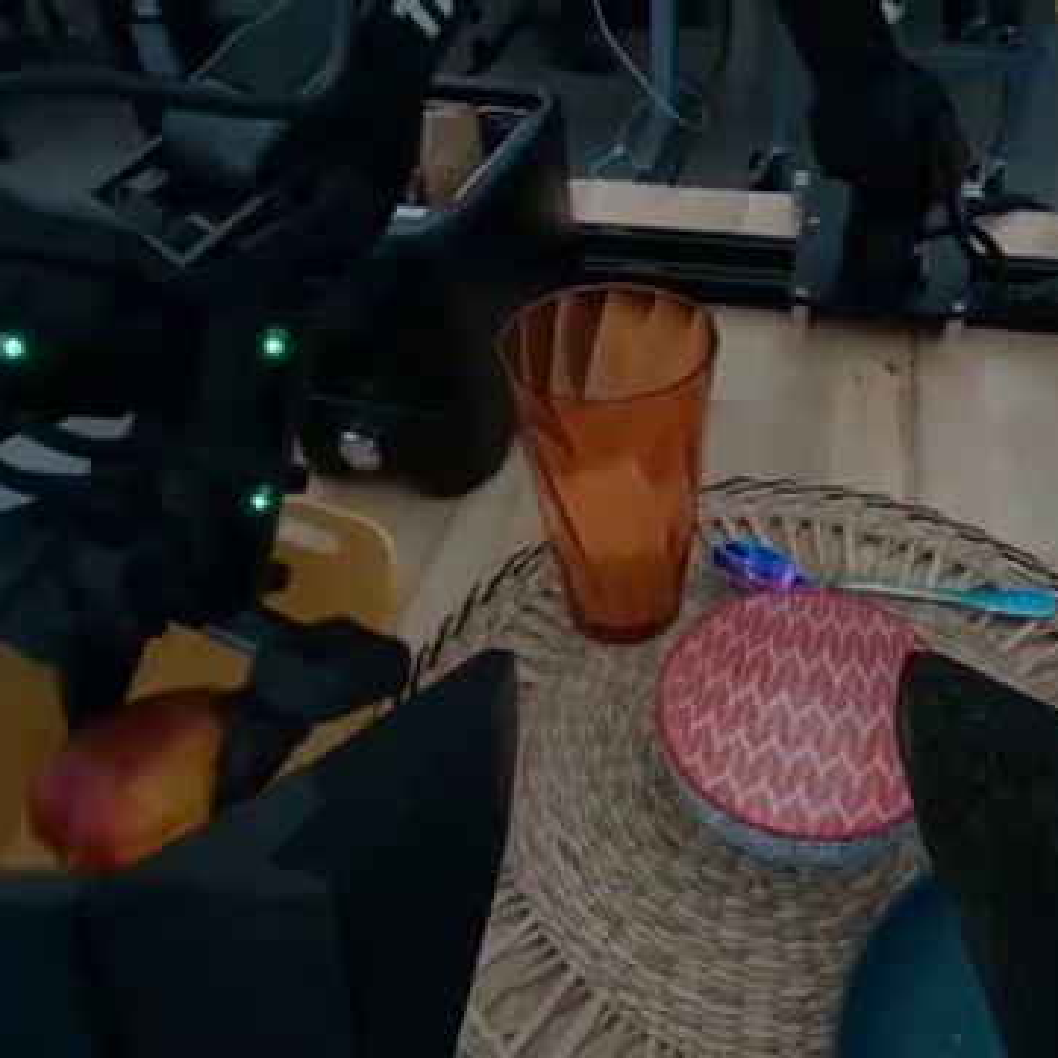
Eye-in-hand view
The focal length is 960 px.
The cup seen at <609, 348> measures 7.3 cm across.
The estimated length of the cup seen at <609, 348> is 16.9 cm.
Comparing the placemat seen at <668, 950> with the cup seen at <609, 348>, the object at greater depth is the cup.
